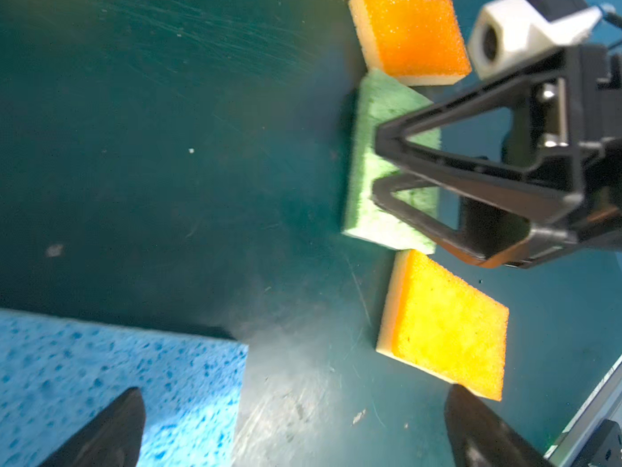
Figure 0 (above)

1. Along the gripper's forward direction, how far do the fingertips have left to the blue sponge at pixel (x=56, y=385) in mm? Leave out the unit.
17
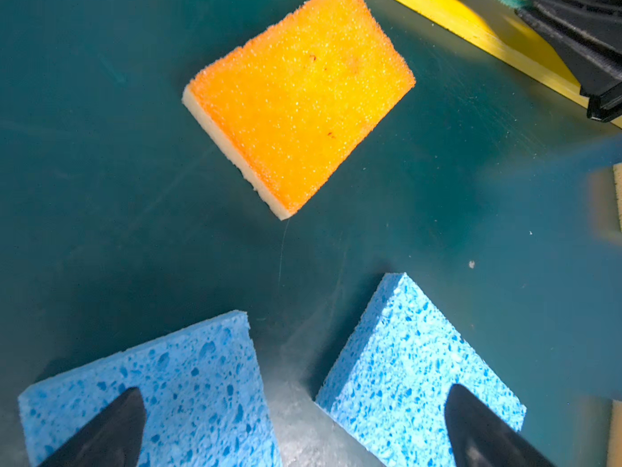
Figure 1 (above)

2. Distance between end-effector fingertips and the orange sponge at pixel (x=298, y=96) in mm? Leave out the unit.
115
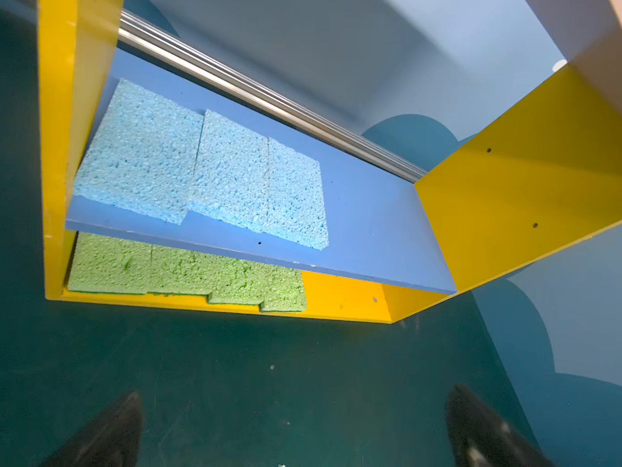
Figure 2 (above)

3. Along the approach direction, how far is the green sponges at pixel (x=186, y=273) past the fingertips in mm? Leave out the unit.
224
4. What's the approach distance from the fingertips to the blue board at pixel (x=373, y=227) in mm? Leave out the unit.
297
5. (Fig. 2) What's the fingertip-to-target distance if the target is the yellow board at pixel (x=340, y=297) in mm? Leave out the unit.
410
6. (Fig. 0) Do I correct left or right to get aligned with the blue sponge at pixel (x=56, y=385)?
left
